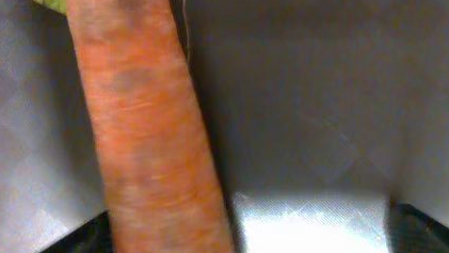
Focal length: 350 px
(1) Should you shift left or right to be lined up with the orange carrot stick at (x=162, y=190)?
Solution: Left.
